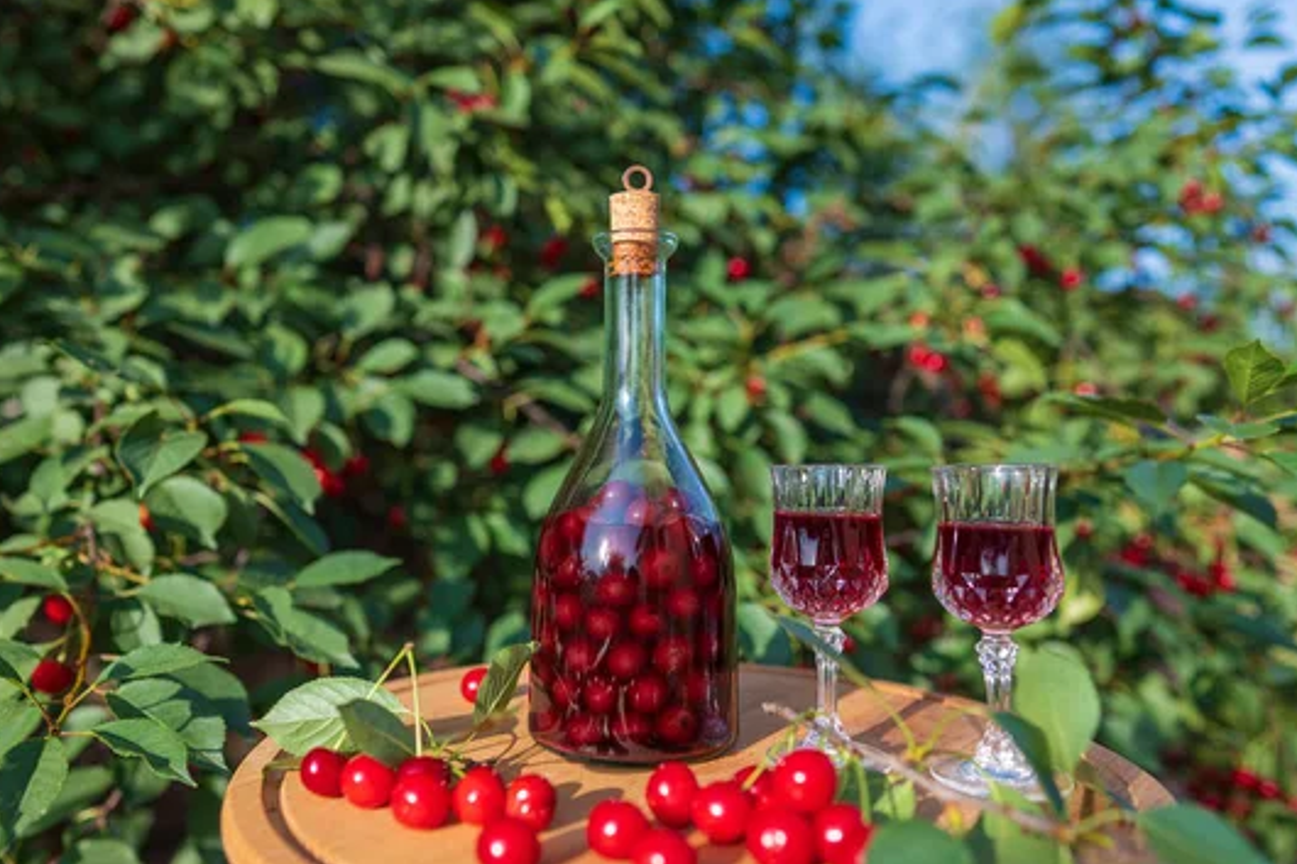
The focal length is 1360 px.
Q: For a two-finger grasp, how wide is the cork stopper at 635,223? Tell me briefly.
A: Something like 0.019 m.
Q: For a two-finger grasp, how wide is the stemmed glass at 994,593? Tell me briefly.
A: Something like 0.055 m.
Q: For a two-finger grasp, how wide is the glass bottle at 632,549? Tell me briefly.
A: Something like 0.078 m.
